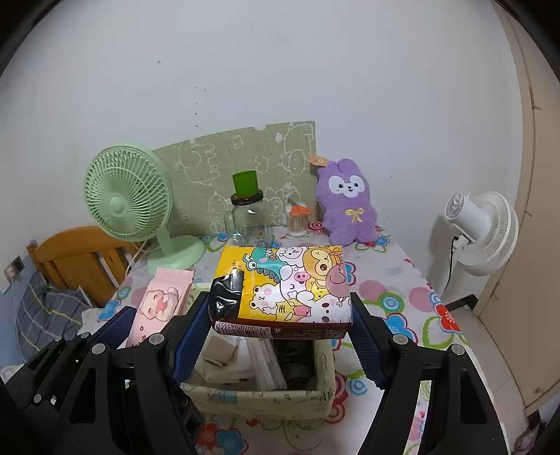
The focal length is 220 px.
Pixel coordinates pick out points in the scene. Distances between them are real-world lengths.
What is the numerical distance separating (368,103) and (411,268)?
426 mm

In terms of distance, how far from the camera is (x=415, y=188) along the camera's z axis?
0.572 meters

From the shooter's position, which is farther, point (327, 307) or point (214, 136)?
point (214, 136)

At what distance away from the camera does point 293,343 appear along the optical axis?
9.81 inches

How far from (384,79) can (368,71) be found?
0.051 meters

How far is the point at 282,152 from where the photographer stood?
520 mm

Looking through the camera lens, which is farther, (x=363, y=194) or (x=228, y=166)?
(x=228, y=166)

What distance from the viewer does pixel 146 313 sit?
12.4 centimetres

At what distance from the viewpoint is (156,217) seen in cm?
37.9

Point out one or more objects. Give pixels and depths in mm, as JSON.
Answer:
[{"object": "green cup", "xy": [245, 184], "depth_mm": 427}, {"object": "green fan", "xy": [129, 203], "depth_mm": 329}, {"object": "box", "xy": [259, 399], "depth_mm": 140}, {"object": "purple plush rabbit", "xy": [346, 203], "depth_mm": 464}, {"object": "floral-clothed bench", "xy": [395, 265], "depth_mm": 398}, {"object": "cartoon tissue pack", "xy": [283, 284], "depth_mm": 106}]

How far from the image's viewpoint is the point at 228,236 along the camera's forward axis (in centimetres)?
59.3

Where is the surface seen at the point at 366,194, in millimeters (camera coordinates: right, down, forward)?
(209, -108, 476)

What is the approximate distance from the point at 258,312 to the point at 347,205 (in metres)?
0.415

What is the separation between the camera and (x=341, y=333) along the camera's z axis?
93 mm

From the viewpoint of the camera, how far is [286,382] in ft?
0.612

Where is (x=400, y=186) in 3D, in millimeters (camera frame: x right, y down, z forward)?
(375, -164, 569)

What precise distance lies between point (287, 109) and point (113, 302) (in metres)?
0.634
